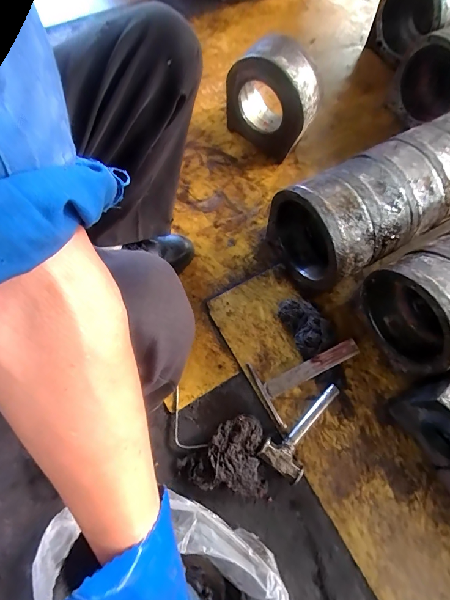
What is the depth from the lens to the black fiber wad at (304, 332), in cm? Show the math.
Edges: (289, 298), (321, 352)
Actual size across the line of sight ≈ 14.1 cm
Size in the image = sqrt((321 - 289)^2 + (352 - 298)^2) = 63 px
Focal length ≈ 340 px
Depth = focal length * actual size / size in the image = 340 * 14.1 / 63 = 76.1 cm
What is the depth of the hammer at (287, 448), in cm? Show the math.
Edges: (333, 384), (286, 478)
Actual size across the line of sight ≈ 21.6 cm
Size in the image = sqrt((333 - 286)^2 + (478 - 384)^2) = 105 px
Depth = focal length * actual size / size in the image = 340 * 21.6 / 105 = 69.9 cm
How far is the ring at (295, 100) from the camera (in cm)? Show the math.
Edges: (293, 39), (231, 131)
Actual size across the line of sight ≈ 24.7 cm
Size in the image = sqrt((293 - 231)^2 + (131 - 39)^2) = 111 px
Depth = focal length * actual size / size in the image = 340 * 24.7 / 111 = 75.7 cm
